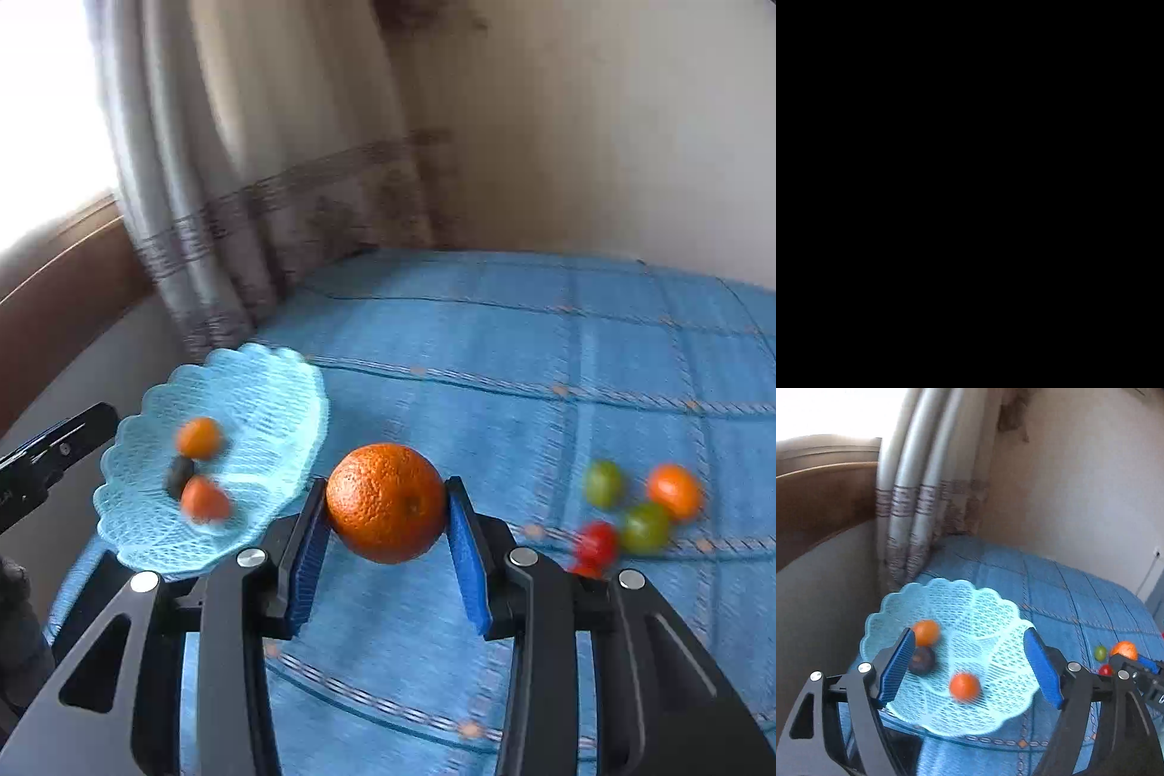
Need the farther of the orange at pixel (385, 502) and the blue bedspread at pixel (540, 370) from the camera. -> The blue bedspread
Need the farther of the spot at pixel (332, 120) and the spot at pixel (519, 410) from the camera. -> The spot at pixel (332, 120)
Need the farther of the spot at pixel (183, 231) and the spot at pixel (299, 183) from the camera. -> The spot at pixel (299, 183)
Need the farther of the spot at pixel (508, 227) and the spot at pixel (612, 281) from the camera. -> The spot at pixel (508, 227)
